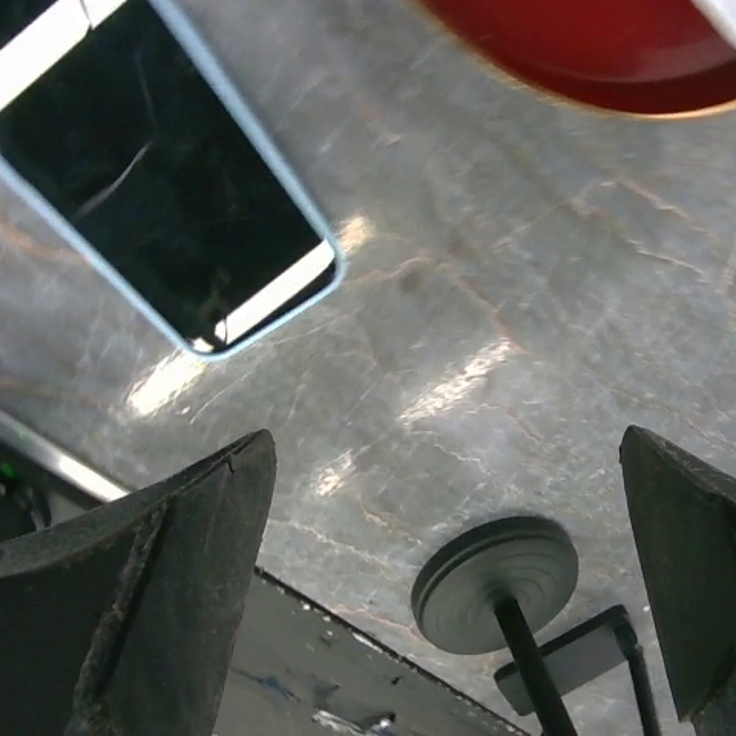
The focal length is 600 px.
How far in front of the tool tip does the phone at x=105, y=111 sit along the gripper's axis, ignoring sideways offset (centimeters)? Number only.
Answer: 10.3
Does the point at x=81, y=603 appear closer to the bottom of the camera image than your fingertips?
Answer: yes
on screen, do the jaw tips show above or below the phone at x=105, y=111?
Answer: below
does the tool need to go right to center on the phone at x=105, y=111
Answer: no
